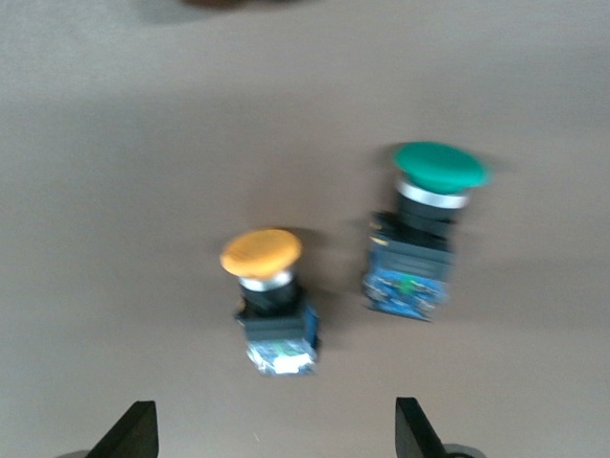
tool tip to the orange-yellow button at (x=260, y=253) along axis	34 mm
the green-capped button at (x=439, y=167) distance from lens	160 mm
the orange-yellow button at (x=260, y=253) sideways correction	10 mm to the left
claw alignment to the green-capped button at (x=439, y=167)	64 mm to the right and 97 mm up
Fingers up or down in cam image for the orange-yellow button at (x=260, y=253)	up
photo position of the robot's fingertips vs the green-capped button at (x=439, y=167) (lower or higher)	lower
